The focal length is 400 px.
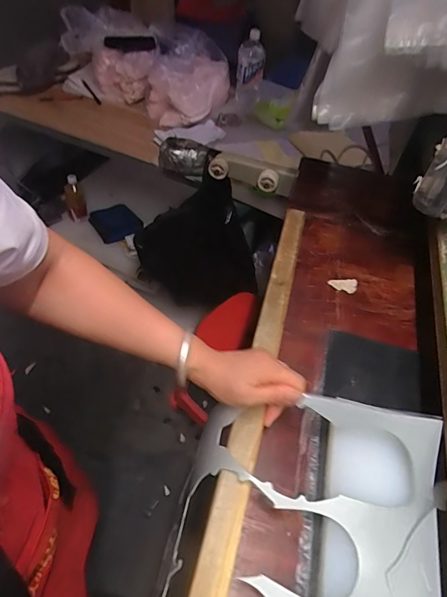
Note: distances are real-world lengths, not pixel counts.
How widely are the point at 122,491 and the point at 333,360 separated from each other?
2.979 feet

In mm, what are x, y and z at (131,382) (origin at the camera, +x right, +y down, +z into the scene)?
(-321, 294, 1384)

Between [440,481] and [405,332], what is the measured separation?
213mm

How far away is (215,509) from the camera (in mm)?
379

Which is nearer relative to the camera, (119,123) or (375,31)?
(375,31)

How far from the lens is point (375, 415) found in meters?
0.413

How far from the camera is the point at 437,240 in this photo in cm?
56.3

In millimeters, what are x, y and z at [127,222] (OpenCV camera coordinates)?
(-350, -277, 1443)

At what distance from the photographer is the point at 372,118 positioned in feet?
1.856

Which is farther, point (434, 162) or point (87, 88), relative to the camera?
point (87, 88)

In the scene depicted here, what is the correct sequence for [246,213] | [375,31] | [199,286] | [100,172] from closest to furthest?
1. [375,31]
2. [199,286]
3. [246,213]
4. [100,172]

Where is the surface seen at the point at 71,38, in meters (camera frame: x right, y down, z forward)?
(-0.472, -0.805, 1.225)

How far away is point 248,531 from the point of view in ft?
1.285

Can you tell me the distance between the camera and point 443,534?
37.3 centimetres

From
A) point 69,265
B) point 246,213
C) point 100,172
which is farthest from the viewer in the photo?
point 100,172

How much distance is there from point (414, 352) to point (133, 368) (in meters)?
1.061

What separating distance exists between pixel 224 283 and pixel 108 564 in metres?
0.801

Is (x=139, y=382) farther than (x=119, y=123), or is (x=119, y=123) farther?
(x=139, y=382)

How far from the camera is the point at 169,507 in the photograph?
1.133m

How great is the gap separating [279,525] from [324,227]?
0.475m

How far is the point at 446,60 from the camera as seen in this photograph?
1.579ft

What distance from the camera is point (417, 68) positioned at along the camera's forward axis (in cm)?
49.9

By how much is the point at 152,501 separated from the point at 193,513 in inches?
32.00
